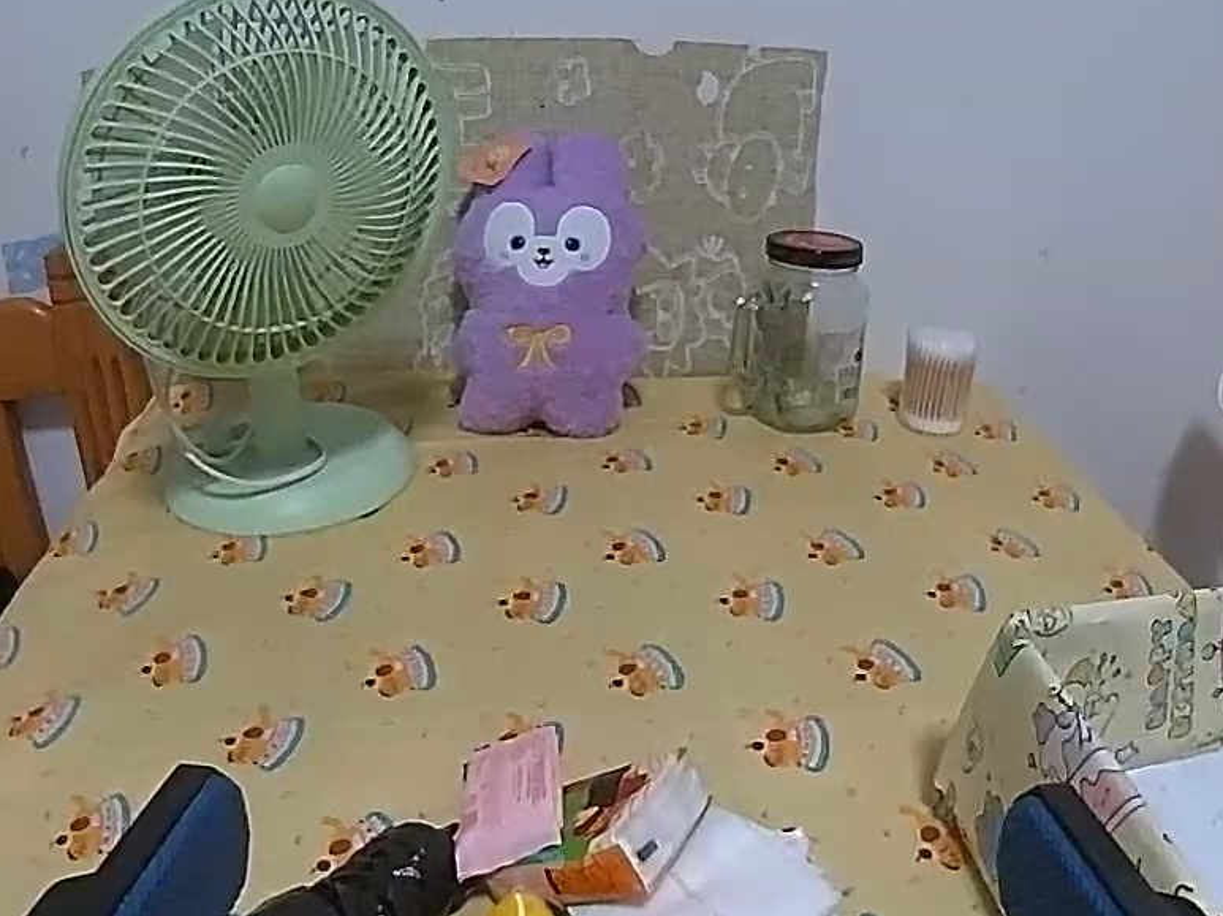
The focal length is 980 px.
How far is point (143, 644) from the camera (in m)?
0.464
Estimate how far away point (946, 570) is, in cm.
54.7
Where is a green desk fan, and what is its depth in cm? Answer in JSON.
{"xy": [255, 244], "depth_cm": 45.2}
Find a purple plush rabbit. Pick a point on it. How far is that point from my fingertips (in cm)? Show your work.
Where the fingertips would meet: pixel (614, 760), depth ~ 13.1 cm
Purple plush rabbit: pixel (546, 291), depth ~ 67.1 cm
Ahead = object depth - fingertip depth = 67.1 - 13.1 = 54.0 cm
Right of the fingertips ~ -4.9 cm
Down from the fingertips ~ -18.4 cm
Distance = sqrt(ahead**2 + right**2 + down**2) = sqrt(54.0**2 + (-4.9)**2 + (-18.4)**2) = 57.3 cm
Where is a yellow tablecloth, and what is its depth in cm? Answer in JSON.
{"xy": [606, 600], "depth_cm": 51.9}
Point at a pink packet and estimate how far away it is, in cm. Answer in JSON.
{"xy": [507, 793], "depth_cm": 36.0}
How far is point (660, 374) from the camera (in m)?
0.820
